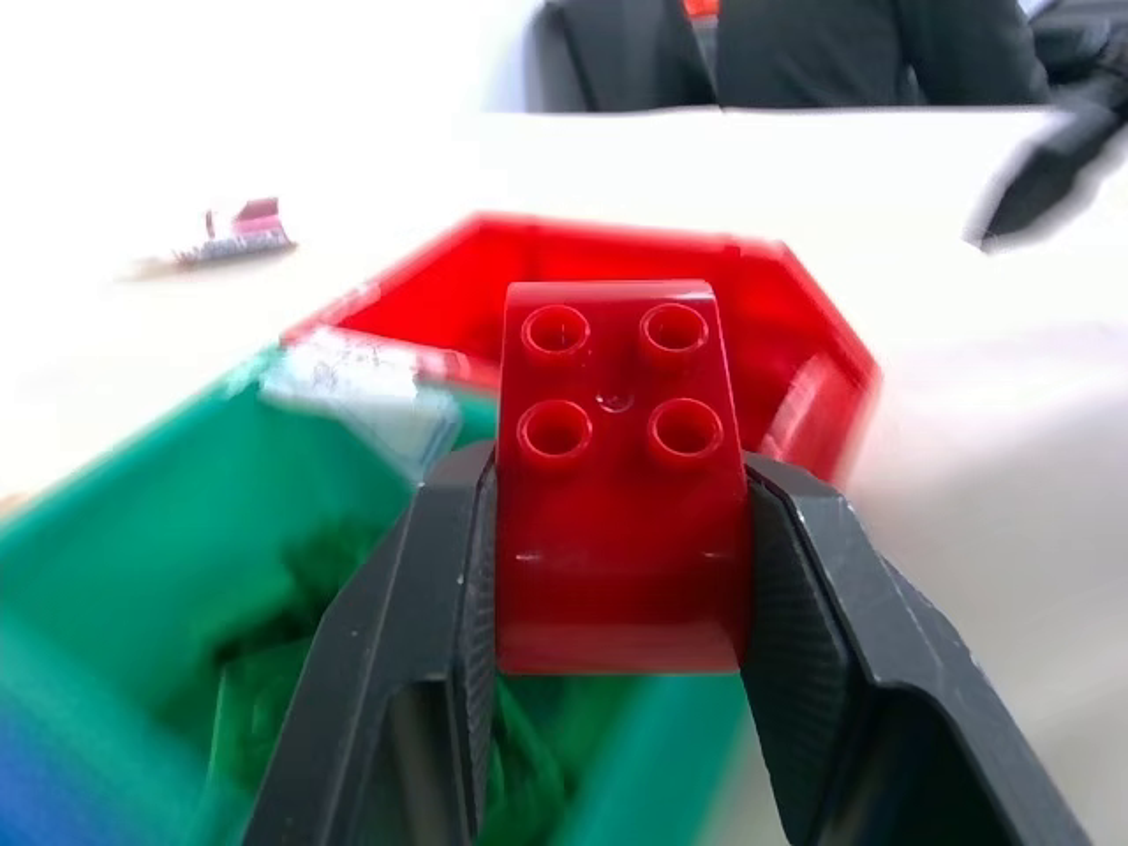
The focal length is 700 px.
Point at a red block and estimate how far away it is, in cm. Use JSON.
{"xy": [624, 563], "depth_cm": 8.0}
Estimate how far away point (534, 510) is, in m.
0.083
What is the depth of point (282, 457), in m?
0.222
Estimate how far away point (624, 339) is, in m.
0.095
